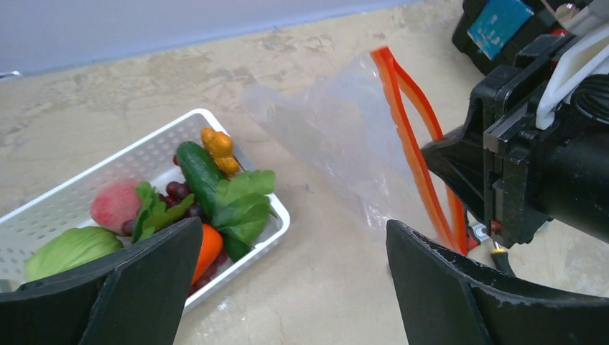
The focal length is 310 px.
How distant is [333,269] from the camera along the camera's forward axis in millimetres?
419

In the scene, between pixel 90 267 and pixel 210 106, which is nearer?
pixel 90 267

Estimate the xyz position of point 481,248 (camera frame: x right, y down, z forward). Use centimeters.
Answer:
(24.3, 10.4, 43.2)

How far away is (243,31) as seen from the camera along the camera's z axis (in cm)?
59.2

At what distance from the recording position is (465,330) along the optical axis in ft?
0.245

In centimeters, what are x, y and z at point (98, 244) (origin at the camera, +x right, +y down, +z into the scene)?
(-24.0, 8.0, 35.1)

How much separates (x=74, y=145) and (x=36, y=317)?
53.6 centimetres

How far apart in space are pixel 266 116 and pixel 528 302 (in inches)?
19.18

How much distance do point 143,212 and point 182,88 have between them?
26.6 centimetres

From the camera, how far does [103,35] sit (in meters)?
0.534

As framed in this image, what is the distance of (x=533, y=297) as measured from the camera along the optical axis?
0.061 m

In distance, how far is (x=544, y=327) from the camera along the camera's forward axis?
50 millimetres

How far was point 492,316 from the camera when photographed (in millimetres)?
64

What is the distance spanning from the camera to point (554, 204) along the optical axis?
0.460 feet

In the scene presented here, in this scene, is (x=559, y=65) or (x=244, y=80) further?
(x=244, y=80)

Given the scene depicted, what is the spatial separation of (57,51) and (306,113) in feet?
1.475

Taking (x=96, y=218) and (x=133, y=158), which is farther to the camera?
(x=133, y=158)
